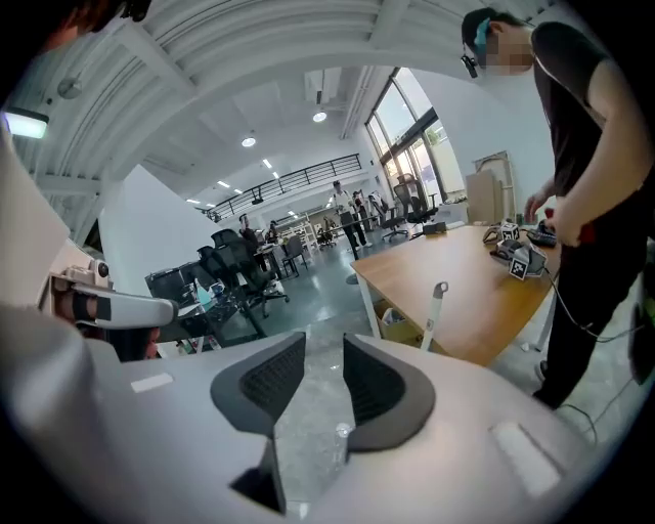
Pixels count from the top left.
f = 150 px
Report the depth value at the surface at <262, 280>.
178.5 centimetres.
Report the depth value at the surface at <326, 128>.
531.0 centimetres.
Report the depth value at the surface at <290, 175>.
620.1 centimetres.
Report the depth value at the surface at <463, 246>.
68.4 centimetres.
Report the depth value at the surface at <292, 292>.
234.2 centimetres.
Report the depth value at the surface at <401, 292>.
54.4 centimetres.
